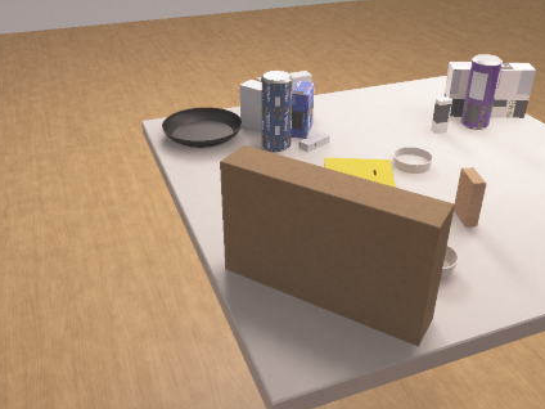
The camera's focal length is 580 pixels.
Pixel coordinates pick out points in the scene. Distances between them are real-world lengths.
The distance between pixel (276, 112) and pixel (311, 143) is 3.5 in.
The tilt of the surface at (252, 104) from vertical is 0°.
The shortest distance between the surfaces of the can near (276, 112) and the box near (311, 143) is 0.6 in.
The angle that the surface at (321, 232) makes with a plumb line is 0°.
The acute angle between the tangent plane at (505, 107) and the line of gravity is 0°.
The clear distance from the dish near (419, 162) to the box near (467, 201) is 4.5 in.
